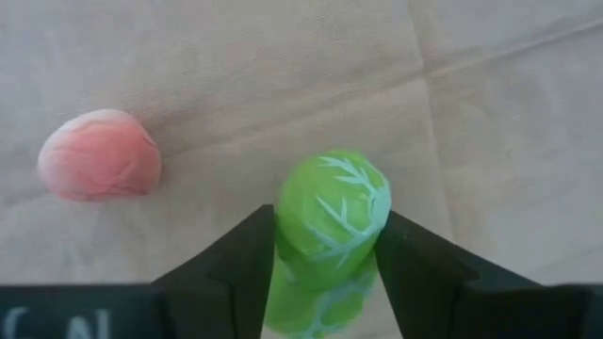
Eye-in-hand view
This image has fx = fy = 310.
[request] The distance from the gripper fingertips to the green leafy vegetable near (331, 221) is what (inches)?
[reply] 0.8 inches.
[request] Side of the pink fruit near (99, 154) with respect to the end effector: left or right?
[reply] Left.
